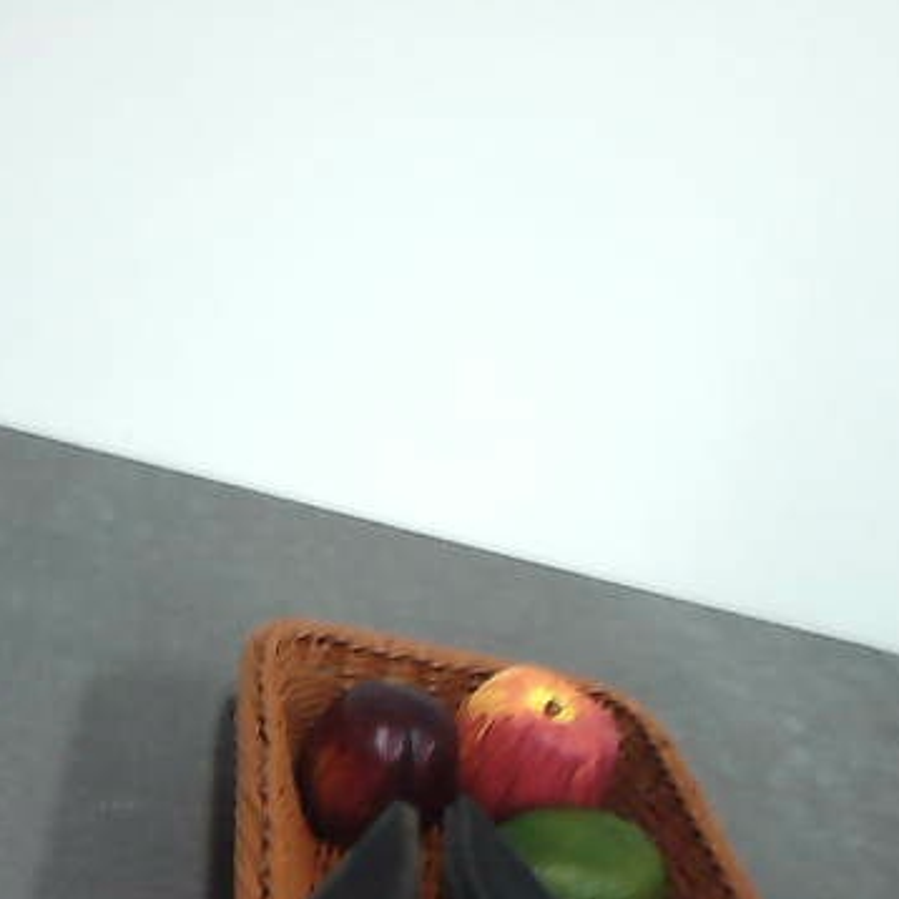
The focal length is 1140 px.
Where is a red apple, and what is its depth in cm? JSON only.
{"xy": [538, 739], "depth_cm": 45.0}
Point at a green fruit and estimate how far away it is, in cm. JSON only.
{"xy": [591, 870], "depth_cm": 41.1}
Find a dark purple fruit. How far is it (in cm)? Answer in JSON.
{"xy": [377, 749], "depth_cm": 43.2}
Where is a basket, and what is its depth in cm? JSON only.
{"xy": [269, 789], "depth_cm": 38.5}
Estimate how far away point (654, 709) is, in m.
0.68
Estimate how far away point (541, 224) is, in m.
0.72
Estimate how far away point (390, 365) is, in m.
0.75
